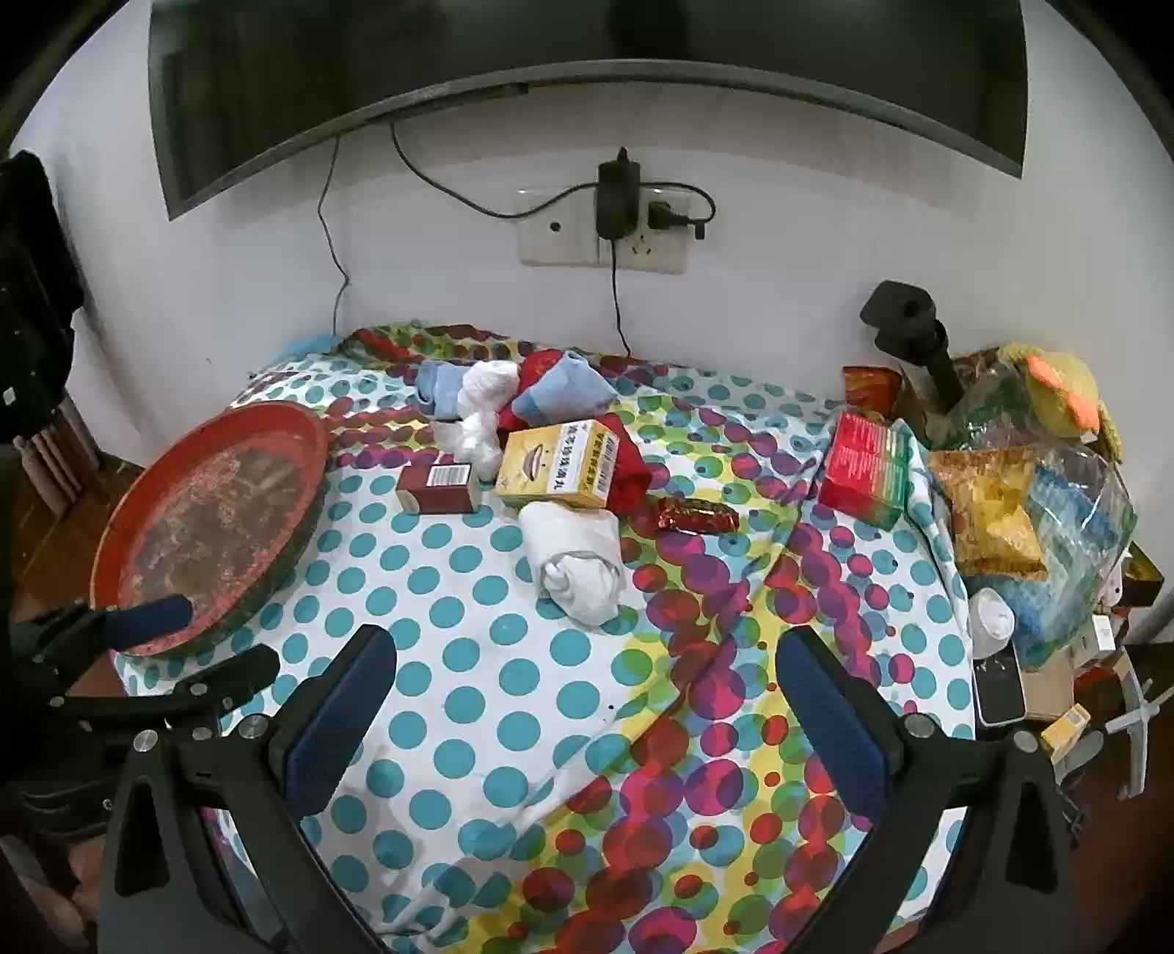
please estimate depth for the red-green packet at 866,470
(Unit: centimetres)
32.2 centimetres
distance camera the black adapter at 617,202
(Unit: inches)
12.8 inches
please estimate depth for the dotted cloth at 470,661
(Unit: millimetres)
261 millimetres
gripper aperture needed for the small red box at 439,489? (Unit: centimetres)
4.2 centimetres
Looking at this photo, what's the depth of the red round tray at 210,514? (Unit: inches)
13.9 inches
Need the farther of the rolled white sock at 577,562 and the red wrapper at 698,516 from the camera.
The red wrapper
